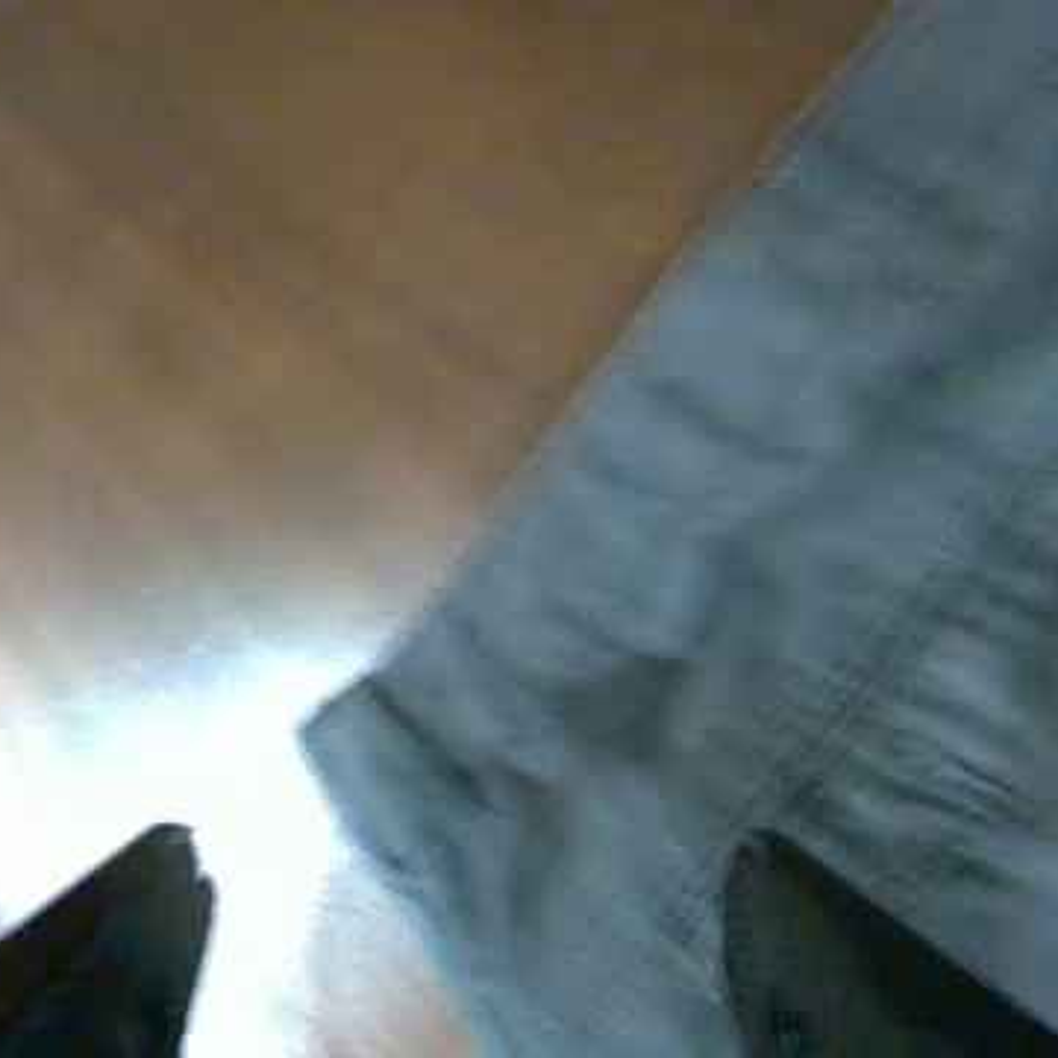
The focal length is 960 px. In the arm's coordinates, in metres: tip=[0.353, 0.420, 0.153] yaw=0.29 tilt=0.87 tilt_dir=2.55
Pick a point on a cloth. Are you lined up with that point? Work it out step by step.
Cloth: pixel (930, 589)
Where the gripper would land if lowered straight down: (880, 790)
Gap right in the picture: about 0.015 m
Gap up in the picture: about 0.046 m
Picture right, in the arm's axes = (cos(yaw), sin(yaw)) = (cos(0.29), sin(0.29)) = (0.958, 0.286)
Picture up, in the arm's axes = (-sin(yaw), cos(yaw)) = (-0.286, 0.958)
Move = gap right * picture right + gap up * picture up = 0.015 * (0.958, 0.286) + 0.046 * (-0.286, 0.958) = (0.001, 0.048) m
Goal = tip + move = (0.353, 0.420) + (0.001, 0.048) = (0.354, 0.468) m
Distance to move = sqrt(0.001^2 + 0.048^2) = 0.048 m
Lined up (within 0.02 m)? 0.048 >= 0.02, so no
